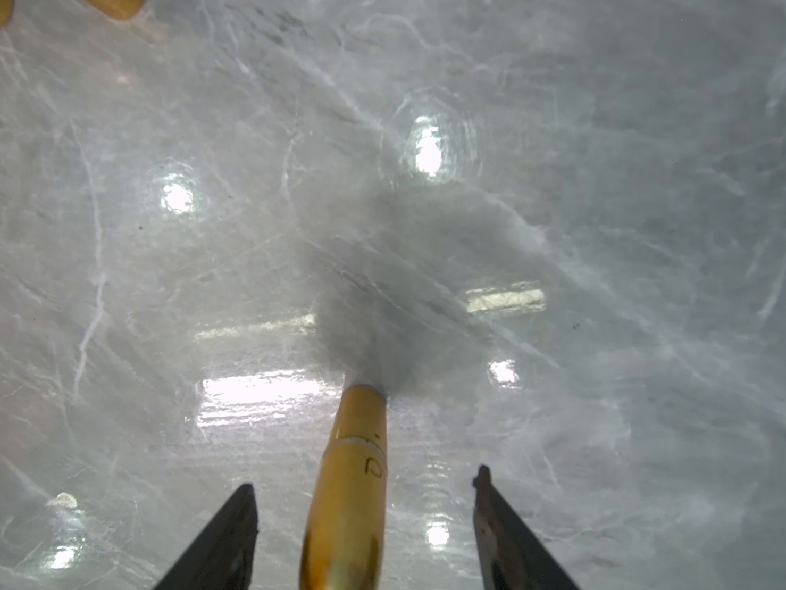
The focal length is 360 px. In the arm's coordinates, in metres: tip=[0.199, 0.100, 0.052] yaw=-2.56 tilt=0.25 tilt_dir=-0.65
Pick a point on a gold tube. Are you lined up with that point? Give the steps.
Gold tube: at (343, 542)
Going straight down, the gripper lands at: (368, 504)
Gap right in the picture ≈ -0.004 m
Gap up in the picture ≈ 0.006 m (measured parallel to the ground, though from here the point appears below the landing spot)
Picture right, in the arm's axes = (cos(yaw), sin(yaw)) = (cos(-2.56), sin(-2.56)) = (-0.836, -0.549)
Picture up, in the arm's axes = (-sin(yaw), cos(yaw)) = (0.549, -0.836)
Move = gap right × picture right + gap up × picture up = -0.004 × (-0.836, -0.549) + 0.006 × (0.549, -0.836) = (0.007, -0.003) m
New position = tip + move = (0.199, 0.100) + (0.007, -0.003) = (0.206, 0.097) m
Distance to move = √(0.007² + (-0.003)²) = 0.008 m
Lined up (within 0.02 m)? 0.008 < 0.02, so yes
